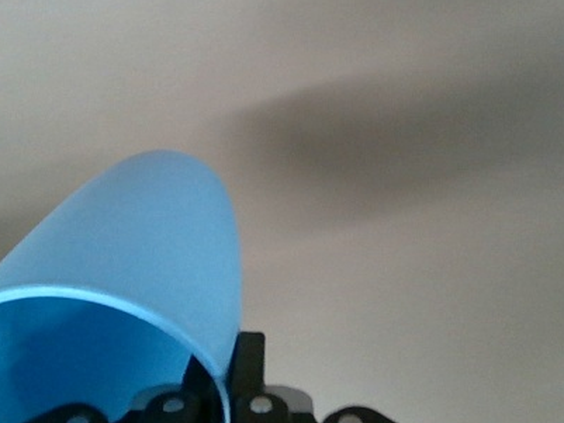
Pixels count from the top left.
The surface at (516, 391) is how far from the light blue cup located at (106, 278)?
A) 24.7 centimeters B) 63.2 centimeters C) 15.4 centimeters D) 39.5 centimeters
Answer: D) 39.5 centimeters
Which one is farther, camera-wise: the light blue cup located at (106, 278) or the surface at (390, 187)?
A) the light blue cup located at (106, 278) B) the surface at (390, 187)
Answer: B) the surface at (390, 187)
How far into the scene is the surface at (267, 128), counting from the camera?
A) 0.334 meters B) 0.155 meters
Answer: A) 0.334 meters
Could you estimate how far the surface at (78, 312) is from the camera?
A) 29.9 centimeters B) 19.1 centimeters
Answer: B) 19.1 centimeters
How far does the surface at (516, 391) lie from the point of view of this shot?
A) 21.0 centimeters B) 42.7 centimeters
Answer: B) 42.7 centimeters
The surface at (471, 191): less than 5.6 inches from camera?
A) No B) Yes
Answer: A) No
